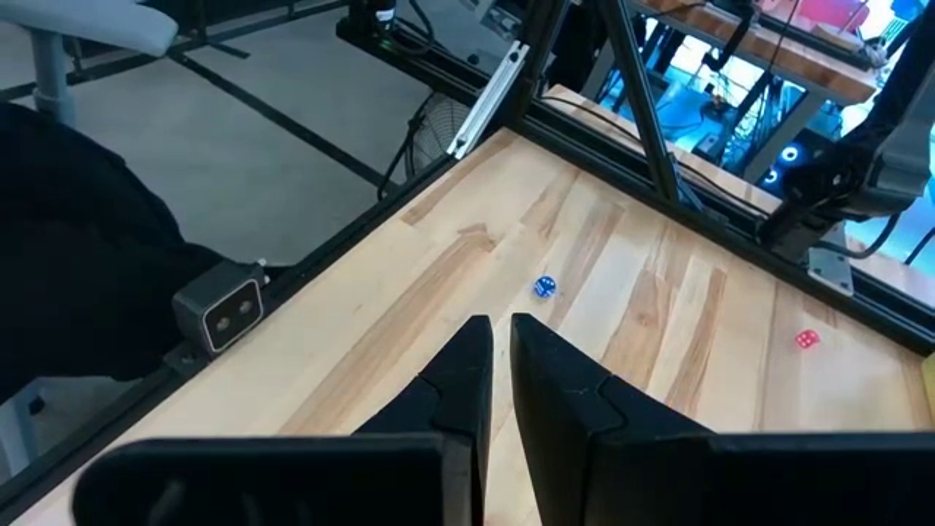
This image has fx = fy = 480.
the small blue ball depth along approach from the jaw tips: 30.2 centimeters
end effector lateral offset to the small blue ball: right by 6.0 centimeters
